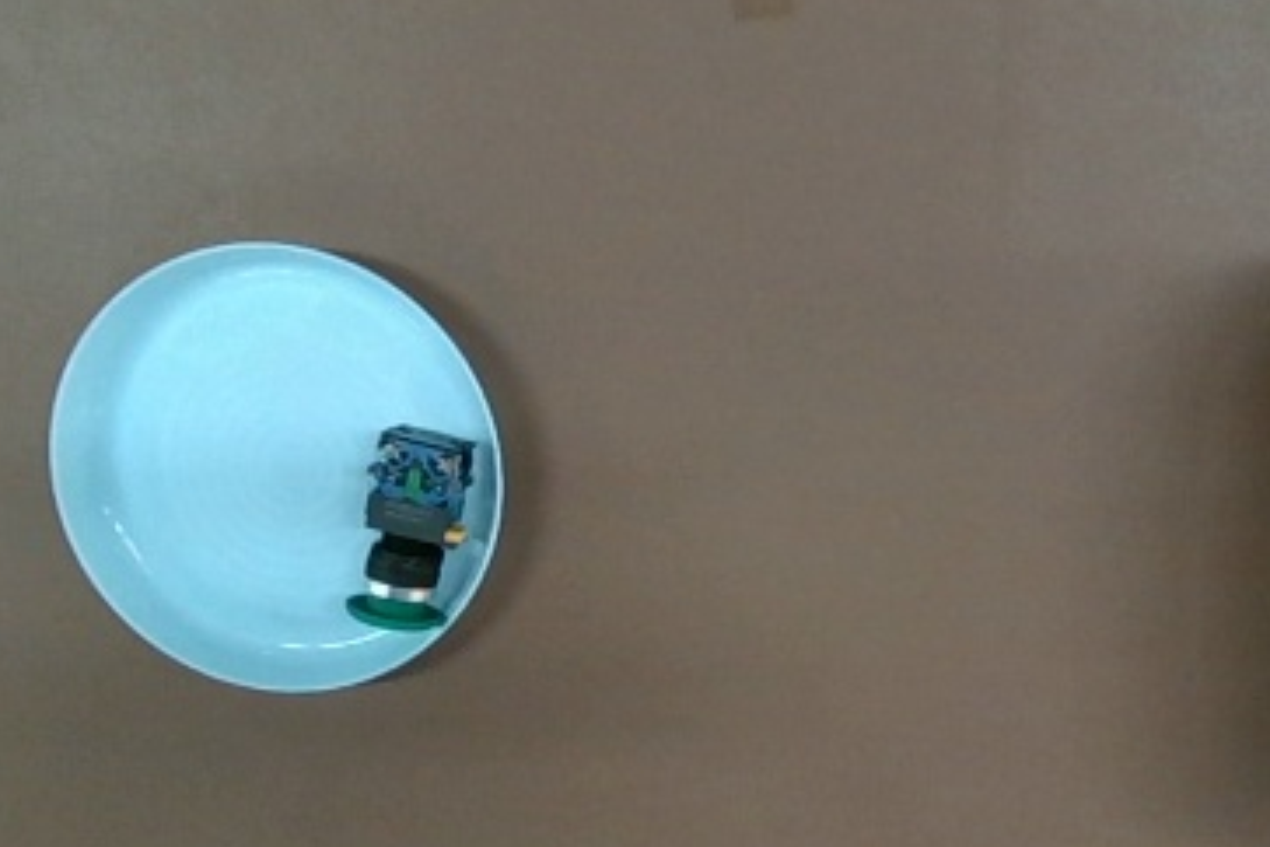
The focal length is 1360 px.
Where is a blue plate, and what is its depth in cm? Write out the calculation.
Pixel: (232, 383)
Opposite edges: (54, 469), (498, 469)
Apparent span = 498 - 54 = 444 px
Actual span ≈ 18.6 cm
Depth = focal length * actual span / apparent span = 1360 * 18.6 / 444 = 57.0 cm
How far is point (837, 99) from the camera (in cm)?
53.3
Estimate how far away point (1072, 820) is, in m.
0.591
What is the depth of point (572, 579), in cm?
57.6
